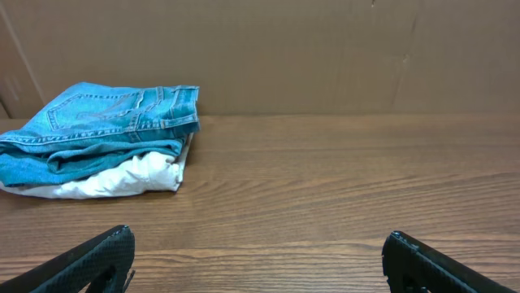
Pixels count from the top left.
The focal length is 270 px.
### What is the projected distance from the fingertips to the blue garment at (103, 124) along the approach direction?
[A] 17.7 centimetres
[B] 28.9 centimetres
B

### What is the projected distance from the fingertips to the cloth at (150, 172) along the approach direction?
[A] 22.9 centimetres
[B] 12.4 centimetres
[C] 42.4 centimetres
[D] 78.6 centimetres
A

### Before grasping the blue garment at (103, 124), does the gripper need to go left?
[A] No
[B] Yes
B

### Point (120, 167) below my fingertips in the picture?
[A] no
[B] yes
A

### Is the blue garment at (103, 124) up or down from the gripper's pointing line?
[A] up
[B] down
B

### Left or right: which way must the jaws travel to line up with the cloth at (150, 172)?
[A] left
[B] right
A

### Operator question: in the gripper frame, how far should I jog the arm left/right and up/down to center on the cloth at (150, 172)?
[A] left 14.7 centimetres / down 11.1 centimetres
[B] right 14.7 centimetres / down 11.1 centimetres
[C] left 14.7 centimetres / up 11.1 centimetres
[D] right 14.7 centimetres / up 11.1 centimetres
A

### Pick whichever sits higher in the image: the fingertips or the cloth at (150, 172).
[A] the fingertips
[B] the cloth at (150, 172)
B

